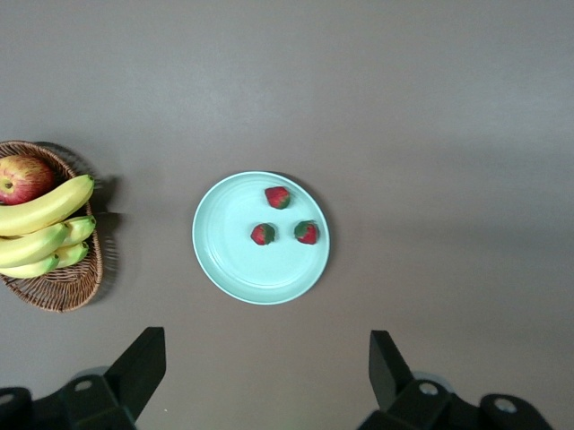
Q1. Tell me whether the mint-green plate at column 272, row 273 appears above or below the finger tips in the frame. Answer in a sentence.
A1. The mint-green plate at column 272, row 273 appears above the finger tips in the frame.

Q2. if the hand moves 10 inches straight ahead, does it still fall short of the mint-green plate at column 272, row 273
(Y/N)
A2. Y.

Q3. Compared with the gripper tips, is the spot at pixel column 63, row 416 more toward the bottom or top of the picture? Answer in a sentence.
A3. The spot at pixel column 63, row 416 is nearer the bottom of the picture than the gripper tips.

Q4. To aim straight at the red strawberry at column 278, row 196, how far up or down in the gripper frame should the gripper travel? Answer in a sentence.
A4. To line the gripper up with the red strawberry at column 278, row 196 in its own frame, it must move 2.6 inches up.

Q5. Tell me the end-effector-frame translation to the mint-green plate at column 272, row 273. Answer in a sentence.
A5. Using the gripper's own axes, the move from the fingertips to the mint-green plate at column 272, row 273 is 0.7 inches left, 2.0 inches down and 13.9 inches forward.

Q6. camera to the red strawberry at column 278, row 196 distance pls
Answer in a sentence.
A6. The red strawberry at column 278, row 196 is at a depth of 18.4 inches.

